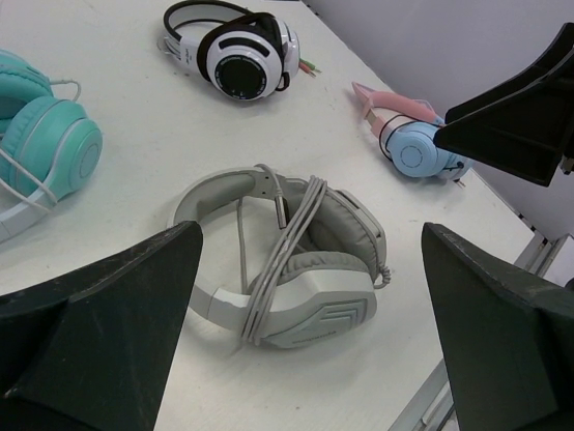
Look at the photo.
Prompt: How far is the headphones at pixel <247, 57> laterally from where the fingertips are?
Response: Left: 0.092 meters.

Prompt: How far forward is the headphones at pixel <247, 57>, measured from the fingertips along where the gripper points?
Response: 0.357 meters.

